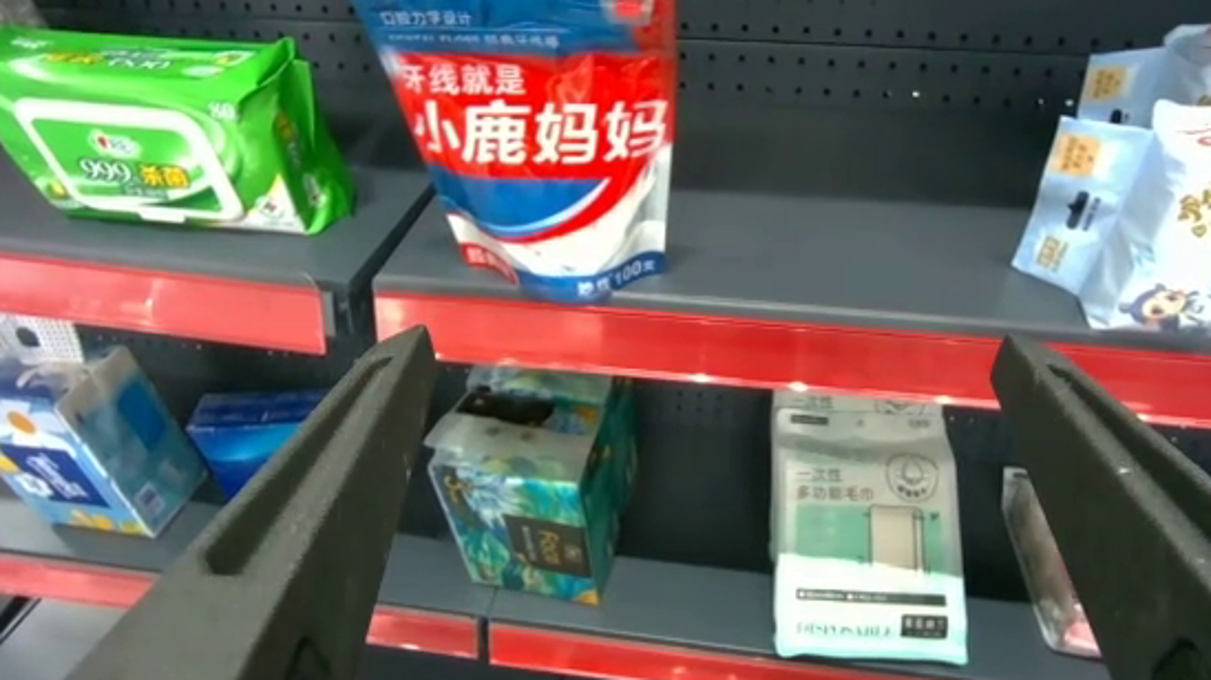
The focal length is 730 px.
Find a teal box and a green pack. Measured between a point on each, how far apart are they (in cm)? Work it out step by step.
Teal box: pixel (69, 425), depth ≈ 68.8 cm
Green pack: pixel (162, 131), depth ≈ 42.5 cm
Gap across the image ≈ 32.8 cm
Depth gap = 68.8 − 42.5 = 26.3 cm
Total distance = √(gap across the image² + depth gap²) = √(32.8² + 26.3²) = 42.0 cm
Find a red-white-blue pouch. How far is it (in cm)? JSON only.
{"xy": [529, 60], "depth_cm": 35.3}
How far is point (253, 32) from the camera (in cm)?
65.9
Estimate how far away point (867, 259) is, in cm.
45.4
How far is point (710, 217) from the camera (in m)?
0.496
